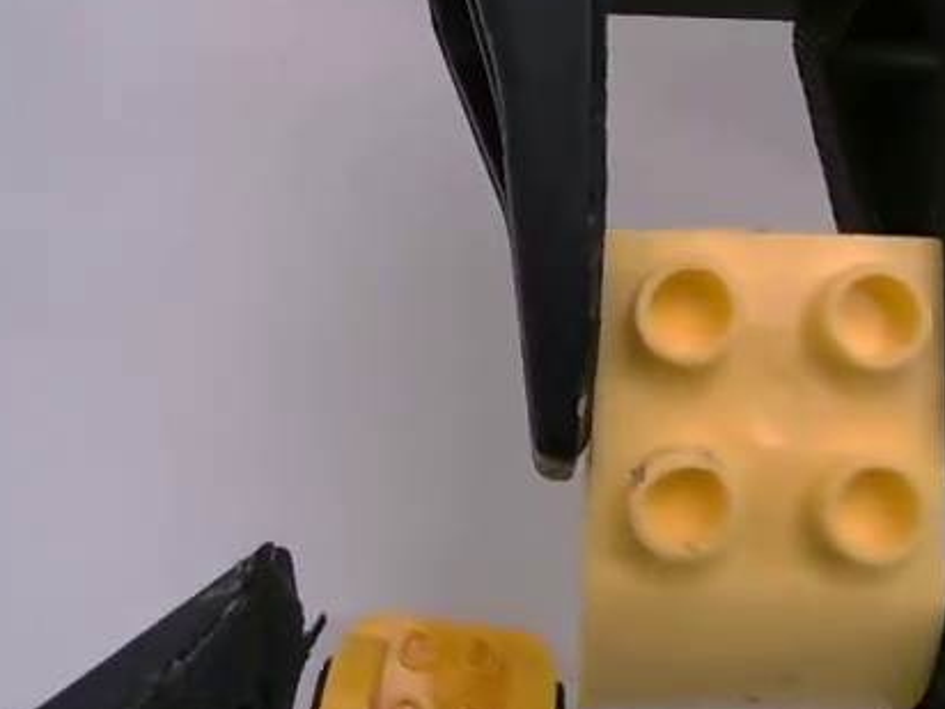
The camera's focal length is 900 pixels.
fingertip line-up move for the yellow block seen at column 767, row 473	right 1.6 cm, up 2.3 cm
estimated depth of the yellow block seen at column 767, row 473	7.8 cm
